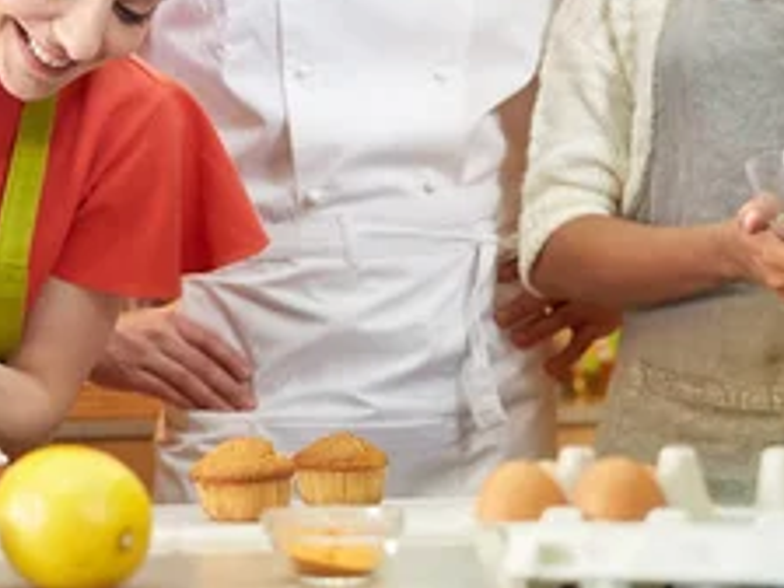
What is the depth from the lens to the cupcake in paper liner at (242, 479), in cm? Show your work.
Edge pixels: (190, 476), (293, 476)
Actual span across the line of sight: about 7.4 cm
Span in pixels = 293 - 190 = 103 px
Focal length: about 2320 px
Distance = focal length * actual span / span in pixels = 2320 * 7.4 / 103 = 166.7 cm
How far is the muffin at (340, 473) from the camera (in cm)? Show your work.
Edge pixels: (293, 467), (387, 467)
Actual span across the line of sight: about 7.0 cm
Span in pixels = 387 - 293 = 94 px
Distance = focal length * actual span / span in pixels = 2320 * 7.0 / 94 = 172.8 cm
